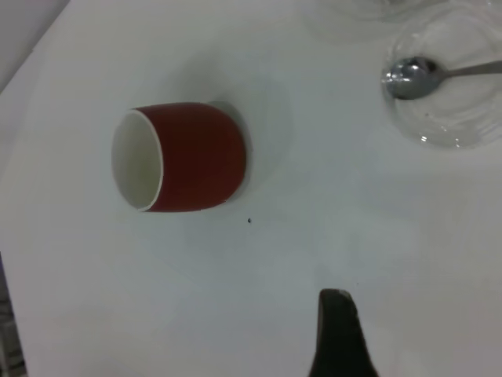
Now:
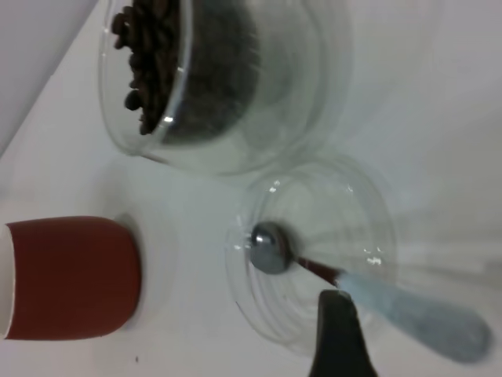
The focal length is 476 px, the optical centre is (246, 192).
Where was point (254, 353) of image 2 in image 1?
[396, 169]
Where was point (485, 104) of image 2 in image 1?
out of view
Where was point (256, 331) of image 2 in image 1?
[397, 152]
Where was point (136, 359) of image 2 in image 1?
[249, 220]
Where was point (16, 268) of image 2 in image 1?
[161, 141]
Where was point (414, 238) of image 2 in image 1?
out of view
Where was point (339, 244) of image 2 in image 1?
[484, 58]
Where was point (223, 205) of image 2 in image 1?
[347, 61]
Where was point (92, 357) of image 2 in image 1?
[187, 239]
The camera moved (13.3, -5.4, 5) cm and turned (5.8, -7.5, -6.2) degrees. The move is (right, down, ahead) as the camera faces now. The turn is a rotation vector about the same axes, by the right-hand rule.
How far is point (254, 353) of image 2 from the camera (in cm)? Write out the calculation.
Match in image 1: (396, 169)
Lens distortion: small
With the camera's turn undone = (396, 169) rotated by (-5.8, 7.5, 6.2) degrees = (467, 238)
Disparity in x = 467 - 254 = 213 px
Pixels from centre = 467 - 246 = 221 px
Depth = (focal length * move right - pixels from centre * move ahead) / disparity = (476 * 13.3 - 221 * 5) / 213 = (6330.8 - 1105) / 213 = 5225.8 / 213 = 24.5 cm
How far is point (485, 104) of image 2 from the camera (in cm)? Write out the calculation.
Match in image 1: out of view, so can't triangulate
Estimated depth ~ 15.8 cm
